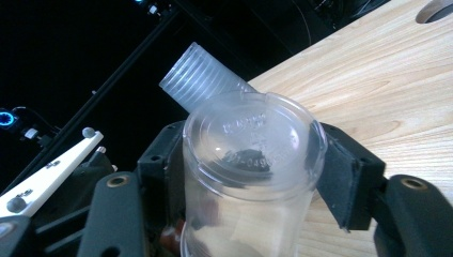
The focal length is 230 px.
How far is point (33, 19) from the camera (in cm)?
101.9
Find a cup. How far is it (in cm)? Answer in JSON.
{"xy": [255, 142], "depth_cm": 8.8}
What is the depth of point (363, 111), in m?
0.256
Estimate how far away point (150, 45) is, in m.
1.173
